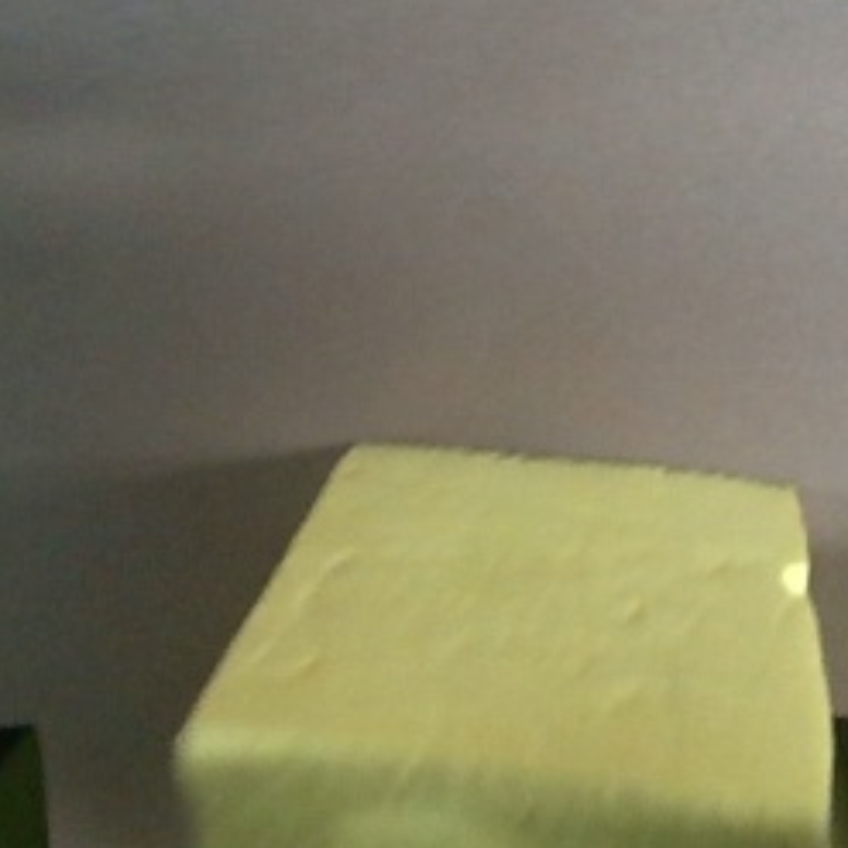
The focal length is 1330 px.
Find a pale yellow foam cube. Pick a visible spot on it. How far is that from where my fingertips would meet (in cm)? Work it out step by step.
Where the fingertips would meet: pixel (439, 739), depth ≈ 16.4 cm
Pale yellow foam cube: pixel (506, 746), depth ≈ 12.0 cm
Ahead = object depth − fingertip depth = 12.0 − 16.4 = -4.4 cm
Right of the fingertips ≈ 0.9 cm
Down from the fingertips ≈ -1.5 cm
Total distance = √(ahead² + right² + down²) = √((-4.4)² + 0.9² + (-1.5)²) = 4.7 cm
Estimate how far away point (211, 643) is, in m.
0.192
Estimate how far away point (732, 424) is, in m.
0.172
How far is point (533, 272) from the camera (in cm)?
17.0
